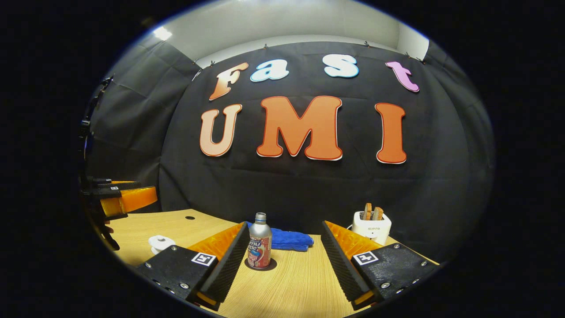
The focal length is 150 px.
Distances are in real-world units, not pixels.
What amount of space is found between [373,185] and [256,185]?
454mm

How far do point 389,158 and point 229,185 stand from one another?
2.191ft

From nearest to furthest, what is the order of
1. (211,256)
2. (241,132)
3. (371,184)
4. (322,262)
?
(211,256) → (322,262) → (371,184) → (241,132)

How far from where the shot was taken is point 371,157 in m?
0.438

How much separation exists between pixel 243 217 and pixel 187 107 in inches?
34.92

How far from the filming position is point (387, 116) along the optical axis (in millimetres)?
422

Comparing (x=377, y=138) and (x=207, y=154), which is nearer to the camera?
(x=377, y=138)

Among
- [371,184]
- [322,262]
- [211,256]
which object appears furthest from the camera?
[371,184]

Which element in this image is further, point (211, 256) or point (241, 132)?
point (241, 132)

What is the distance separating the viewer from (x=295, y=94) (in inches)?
21.88

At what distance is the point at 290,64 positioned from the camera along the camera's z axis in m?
0.616

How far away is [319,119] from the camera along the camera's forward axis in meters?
0.506

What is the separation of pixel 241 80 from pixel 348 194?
858 mm

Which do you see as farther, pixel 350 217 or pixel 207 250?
pixel 350 217

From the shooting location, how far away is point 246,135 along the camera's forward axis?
0.585 m

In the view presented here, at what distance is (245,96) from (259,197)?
1.821 ft

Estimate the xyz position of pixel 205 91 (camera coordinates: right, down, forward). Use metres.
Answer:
(-0.533, -0.554, 0.743)

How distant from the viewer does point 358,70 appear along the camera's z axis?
0.502 m

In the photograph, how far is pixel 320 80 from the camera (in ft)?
1.776

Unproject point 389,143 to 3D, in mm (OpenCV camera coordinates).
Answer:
(393, -81, 415)

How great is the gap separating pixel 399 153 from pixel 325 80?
48.2cm

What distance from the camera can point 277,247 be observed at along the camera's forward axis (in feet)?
1.326

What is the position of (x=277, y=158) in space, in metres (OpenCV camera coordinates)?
(-0.023, -0.016, 0.537)
